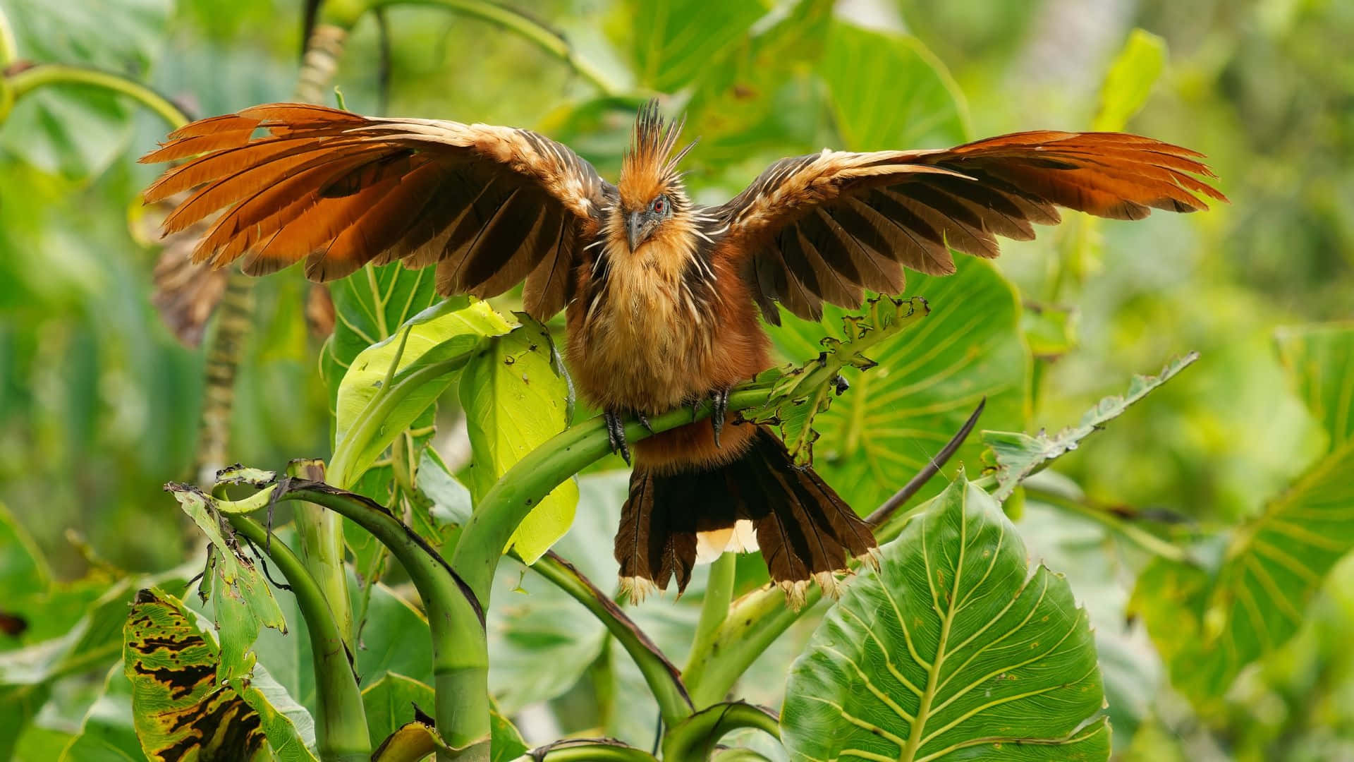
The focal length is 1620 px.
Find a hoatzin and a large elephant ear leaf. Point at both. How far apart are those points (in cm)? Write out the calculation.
Hoatzin: pixel (654, 274), depth ≈ 147.3 cm
Large elephant ear leaf: pixel (949, 652), depth ≈ 124.5 cm
Gap across the image ≈ 38.3 cm
Depth gap = 147.3 - 124.5 = 22.8 cm
Distance = sqrt(gap across the image^2 + depth gap^2) = sqrt(38.3^2 + 22.8^2) = 44.6 cm
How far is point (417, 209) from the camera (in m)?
1.376
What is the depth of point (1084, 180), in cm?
125.8
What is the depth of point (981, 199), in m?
1.324
